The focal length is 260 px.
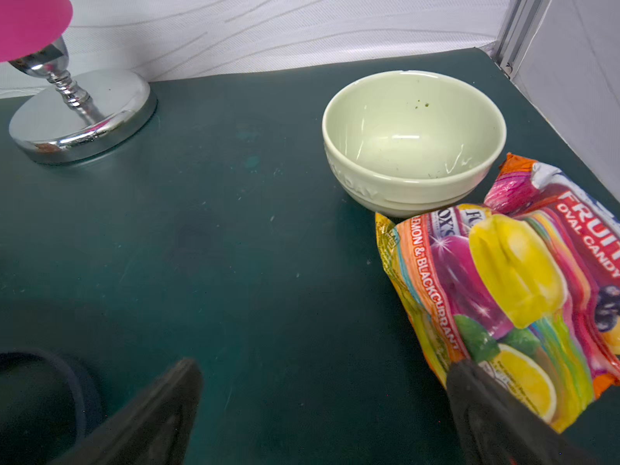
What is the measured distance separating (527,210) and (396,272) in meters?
0.079

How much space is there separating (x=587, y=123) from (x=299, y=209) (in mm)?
318

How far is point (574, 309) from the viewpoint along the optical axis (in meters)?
0.117

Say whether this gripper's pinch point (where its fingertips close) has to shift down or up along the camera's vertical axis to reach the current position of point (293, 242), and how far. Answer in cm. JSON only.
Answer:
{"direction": "up", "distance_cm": 4.2}

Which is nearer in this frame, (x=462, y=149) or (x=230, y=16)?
(x=462, y=149)

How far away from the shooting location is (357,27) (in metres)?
0.360

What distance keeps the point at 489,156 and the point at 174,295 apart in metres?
0.234

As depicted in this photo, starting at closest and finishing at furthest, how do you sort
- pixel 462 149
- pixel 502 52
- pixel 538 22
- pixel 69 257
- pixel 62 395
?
1. pixel 62 395
2. pixel 462 149
3. pixel 69 257
4. pixel 538 22
5. pixel 502 52

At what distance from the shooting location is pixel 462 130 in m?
0.199

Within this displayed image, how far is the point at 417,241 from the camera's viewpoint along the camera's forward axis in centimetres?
14.9

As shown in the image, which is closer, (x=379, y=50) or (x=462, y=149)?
(x=462, y=149)

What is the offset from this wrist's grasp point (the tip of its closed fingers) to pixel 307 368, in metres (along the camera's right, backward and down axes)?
(-0.005, -0.063, 0.028)

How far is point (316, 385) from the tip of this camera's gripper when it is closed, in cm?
6.7

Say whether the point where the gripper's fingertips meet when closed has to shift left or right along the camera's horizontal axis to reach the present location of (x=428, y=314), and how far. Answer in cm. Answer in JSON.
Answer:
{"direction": "right", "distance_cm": 5.8}

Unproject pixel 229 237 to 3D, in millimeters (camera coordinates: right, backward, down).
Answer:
(-66, -218, 3)

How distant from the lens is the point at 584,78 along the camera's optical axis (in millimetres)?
266

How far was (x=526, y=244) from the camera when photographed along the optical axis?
0.126 meters

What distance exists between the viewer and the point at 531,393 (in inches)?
4.38

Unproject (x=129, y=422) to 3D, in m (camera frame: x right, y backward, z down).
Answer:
(-0.045, -0.068, 0.044)

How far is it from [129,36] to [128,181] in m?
0.226

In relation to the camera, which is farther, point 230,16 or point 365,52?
point 365,52

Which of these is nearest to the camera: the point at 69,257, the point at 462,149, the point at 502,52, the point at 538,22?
the point at 462,149

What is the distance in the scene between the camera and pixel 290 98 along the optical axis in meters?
0.329

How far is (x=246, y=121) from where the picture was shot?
30.8cm

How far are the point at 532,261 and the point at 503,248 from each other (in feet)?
0.041

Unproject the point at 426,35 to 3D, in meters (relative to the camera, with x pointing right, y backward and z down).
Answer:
(0.169, -0.368, -0.267)

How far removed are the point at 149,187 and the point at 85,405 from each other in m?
0.174
